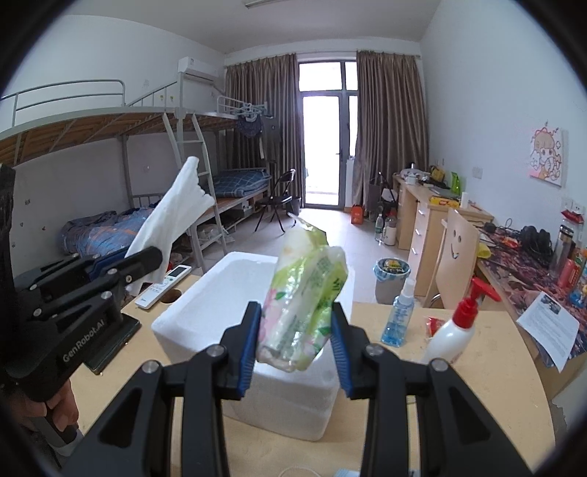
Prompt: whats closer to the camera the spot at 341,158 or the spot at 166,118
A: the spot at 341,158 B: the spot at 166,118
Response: B

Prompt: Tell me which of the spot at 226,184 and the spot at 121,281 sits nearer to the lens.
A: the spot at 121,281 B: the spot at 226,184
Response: A

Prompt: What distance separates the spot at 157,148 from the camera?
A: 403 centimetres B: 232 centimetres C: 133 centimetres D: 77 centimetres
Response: B

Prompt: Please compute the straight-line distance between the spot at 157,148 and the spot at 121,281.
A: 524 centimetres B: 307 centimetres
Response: B

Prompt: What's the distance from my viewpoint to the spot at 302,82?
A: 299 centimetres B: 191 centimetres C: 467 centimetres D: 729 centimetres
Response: A

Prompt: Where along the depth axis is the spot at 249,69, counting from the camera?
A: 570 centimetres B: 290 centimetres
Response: B

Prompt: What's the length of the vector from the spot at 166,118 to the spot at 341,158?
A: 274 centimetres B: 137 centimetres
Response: A

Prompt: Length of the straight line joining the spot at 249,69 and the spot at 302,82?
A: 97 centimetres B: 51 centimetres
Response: A

